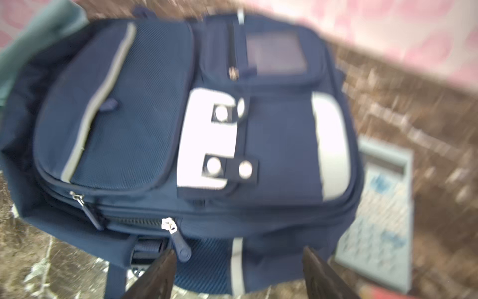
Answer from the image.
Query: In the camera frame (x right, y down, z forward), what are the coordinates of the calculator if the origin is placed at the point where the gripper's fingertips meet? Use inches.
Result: (6.4, 2.2, 4.0)
